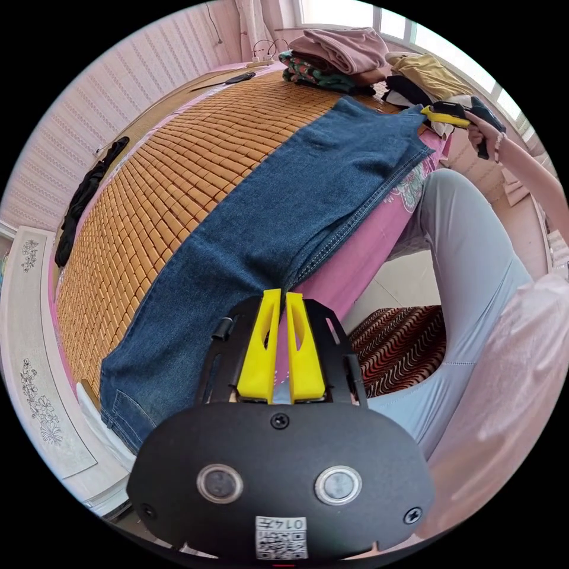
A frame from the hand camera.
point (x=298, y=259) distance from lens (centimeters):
29
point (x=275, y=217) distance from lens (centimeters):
31
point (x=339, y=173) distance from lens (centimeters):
31
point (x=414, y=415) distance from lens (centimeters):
18
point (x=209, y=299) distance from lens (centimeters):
30
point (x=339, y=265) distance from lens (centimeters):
31
